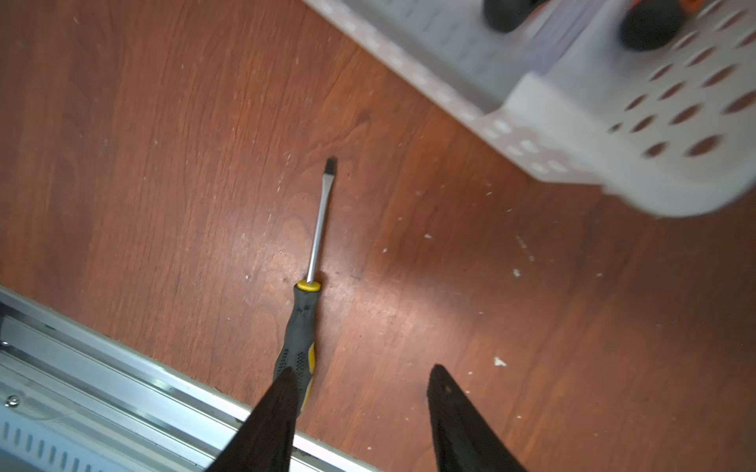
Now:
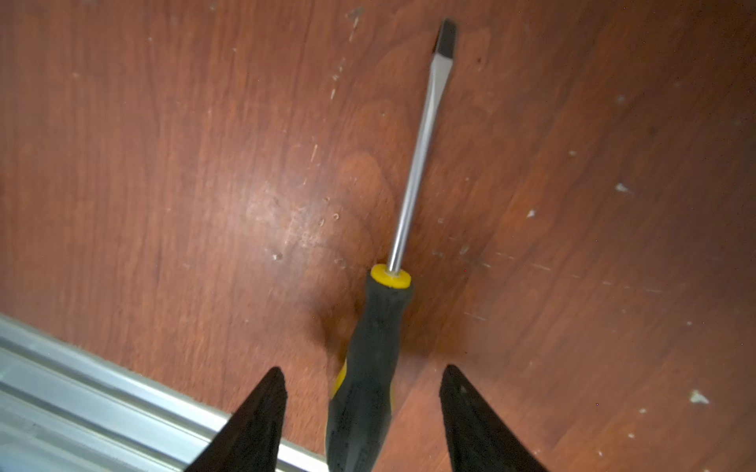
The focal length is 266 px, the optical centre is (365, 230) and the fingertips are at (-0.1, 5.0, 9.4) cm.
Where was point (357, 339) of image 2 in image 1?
[289, 323]
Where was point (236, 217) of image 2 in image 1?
[225, 254]
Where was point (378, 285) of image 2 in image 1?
[299, 289]
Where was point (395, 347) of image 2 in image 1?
[309, 325]
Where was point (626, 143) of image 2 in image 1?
[425, 214]
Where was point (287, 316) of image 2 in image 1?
[253, 315]
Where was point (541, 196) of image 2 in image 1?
[388, 241]
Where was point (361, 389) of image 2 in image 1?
[290, 353]
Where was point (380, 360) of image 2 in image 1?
[299, 334]
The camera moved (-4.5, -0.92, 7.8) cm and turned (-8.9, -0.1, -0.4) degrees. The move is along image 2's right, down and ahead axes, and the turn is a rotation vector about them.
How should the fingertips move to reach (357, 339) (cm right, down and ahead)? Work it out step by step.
Match in image 1: (289, 323)
Lens distortion: small
With the camera's turn undone = (289, 323) rotated by (8.9, 0.1, 0.4) degrees = (292, 278)
Parallax in x = 292 - 357 = -65 px
Pixels from centre = 292 - 365 = -73 px
Depth = (focal length * move right - pixels from centre * move ahead) / parallax = (266 * (-4.5) - (-73) * 7.8) / (-65) = (-1197 - (-569.4)) / (-65) = -627.6 / (-65) = 9.7 cm
Right of the camera: about -0.3 cm
Down from the camera: about 3.8 cm
Offset = (right, down, depth) - fingertips = (-0.3, 3.8, 9.7) - (-0.1, 5.0, 9.4) = (-0.2, -1.2, 0.3) cm
Between the fingers? maybe
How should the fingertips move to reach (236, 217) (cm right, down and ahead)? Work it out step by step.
Match in image 1: (225, 254)
Lens distortion: small, but non-square pixels can throw off triangulation
Depth by eye: about 10.3 cm
Right of the camera = (x - centre x) * depth / focal length = (236 - 365) * 10.3 / 266 = -5.0 cm
Down from the camera = (y - centre y) * depth / focal length = (217 - 230) * 10.3 / 266 = -0.5 cm
Offset = (right, down, depth) - fingertips = (-5.0, -0.5, 10.3) - (-0.1, 5.0, 9.4) = (-4.9, -5.5, 0.9) cm
Between the fingers? no
